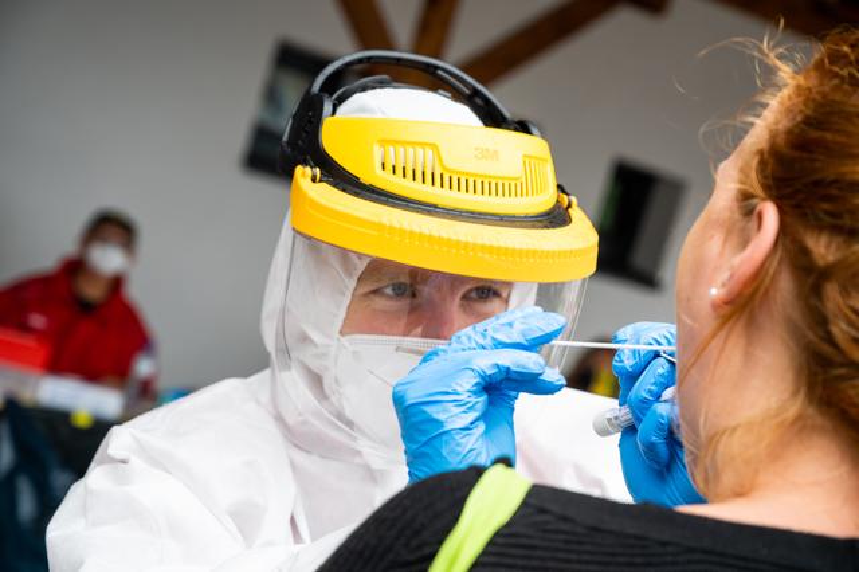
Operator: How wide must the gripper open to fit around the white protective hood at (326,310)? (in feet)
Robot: 0.7
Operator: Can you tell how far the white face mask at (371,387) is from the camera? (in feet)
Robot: 4.3
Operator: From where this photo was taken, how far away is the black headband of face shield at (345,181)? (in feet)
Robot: 4.2
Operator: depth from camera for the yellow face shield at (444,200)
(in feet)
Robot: 4.1
